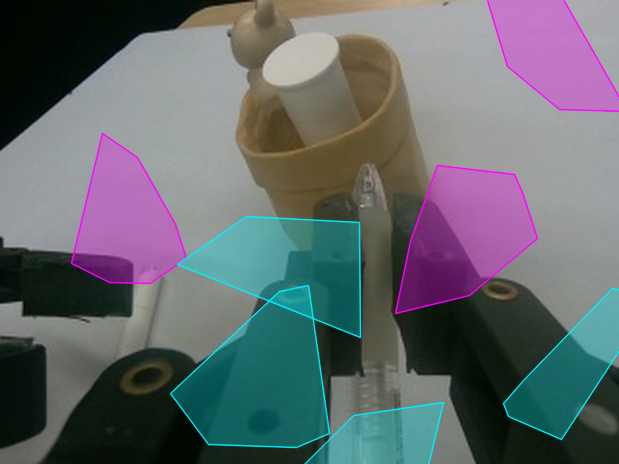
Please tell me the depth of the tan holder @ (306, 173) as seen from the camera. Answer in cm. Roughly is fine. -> 15 centimetres
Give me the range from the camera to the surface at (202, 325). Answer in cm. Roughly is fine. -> 21 centimetres
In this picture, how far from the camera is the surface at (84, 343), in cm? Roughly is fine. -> 23 centimetres
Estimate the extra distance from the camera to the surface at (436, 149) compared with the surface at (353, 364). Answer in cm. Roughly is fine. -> 15 centimetres
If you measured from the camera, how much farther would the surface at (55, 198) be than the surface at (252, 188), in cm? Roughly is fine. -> 8 centimetres
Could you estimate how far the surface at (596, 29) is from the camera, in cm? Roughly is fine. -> 25 centimetres
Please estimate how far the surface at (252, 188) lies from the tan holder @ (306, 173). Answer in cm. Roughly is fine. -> 12 centimetres
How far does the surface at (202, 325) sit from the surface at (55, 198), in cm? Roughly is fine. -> 22 centimetres
